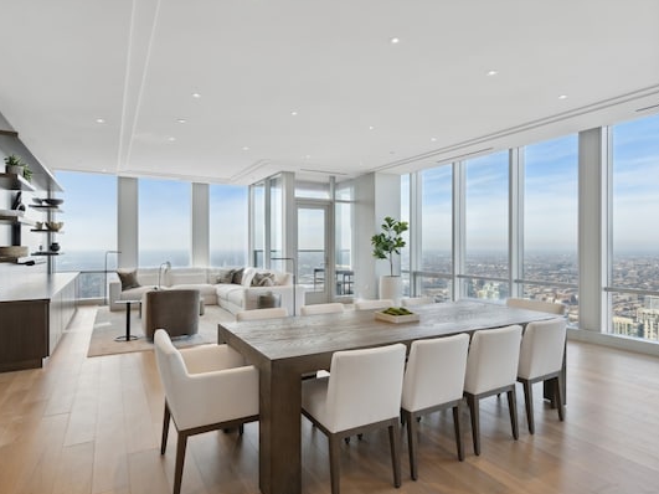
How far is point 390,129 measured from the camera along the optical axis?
5322 millimetres

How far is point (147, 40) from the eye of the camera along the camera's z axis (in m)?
2.87

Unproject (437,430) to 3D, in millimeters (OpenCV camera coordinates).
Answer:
(780, 1334, 2756)

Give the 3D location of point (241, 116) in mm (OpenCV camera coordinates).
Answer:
(-1104, -1628, 4636)

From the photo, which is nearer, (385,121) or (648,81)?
(648,81)

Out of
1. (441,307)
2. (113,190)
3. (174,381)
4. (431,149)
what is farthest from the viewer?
(113,190)

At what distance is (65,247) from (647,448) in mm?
9399

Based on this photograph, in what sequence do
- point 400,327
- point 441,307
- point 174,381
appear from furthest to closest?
point 441,307
point 400,327
point 174,381

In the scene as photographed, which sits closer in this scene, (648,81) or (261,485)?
(261,485)

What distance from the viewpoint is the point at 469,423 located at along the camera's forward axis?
2.84m

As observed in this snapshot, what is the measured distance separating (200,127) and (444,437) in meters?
4.57

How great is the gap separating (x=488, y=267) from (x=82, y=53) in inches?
258

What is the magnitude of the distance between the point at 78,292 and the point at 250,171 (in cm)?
450

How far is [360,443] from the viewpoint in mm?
2530

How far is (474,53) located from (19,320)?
16.3 ft

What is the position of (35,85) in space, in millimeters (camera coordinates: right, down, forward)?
(-2887, -1587, 3547)

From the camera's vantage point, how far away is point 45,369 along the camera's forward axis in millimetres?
3763

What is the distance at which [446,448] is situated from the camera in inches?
97.7

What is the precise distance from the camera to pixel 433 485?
2072 mm

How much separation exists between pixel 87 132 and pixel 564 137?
687 centimetres

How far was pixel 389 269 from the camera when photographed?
8.51 metres

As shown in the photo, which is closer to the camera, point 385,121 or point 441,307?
point 441,307

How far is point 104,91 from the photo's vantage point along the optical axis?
374 cm
